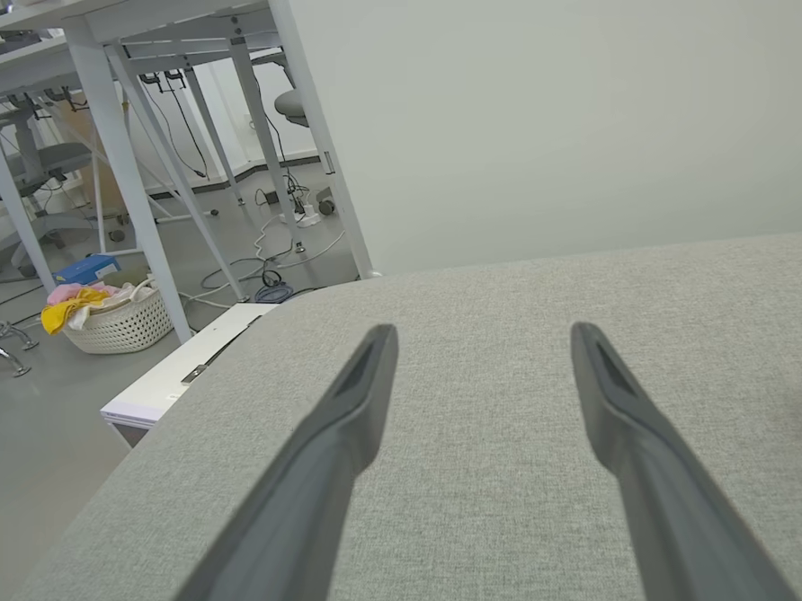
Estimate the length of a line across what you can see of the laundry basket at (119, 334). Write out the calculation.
True span ≈ 12.8 cm
Endpoints: (111, 308), (125, 352)
Span in pixels = sqrt((125 - 111)^2 + (352 - 308)^2) = 46 px
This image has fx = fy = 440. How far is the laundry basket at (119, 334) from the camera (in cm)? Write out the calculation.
Depth = focal length * true span / span in pixels = 440 * 12.8 / 46 = 122.4 cm
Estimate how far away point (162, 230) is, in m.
2.364
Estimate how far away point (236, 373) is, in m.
0.394
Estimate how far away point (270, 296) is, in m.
1.352
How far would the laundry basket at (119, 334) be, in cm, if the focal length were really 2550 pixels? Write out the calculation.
Depth = focal length * true span / span in pixels = 2550 * 12.8 / 46 = 709.6 cm
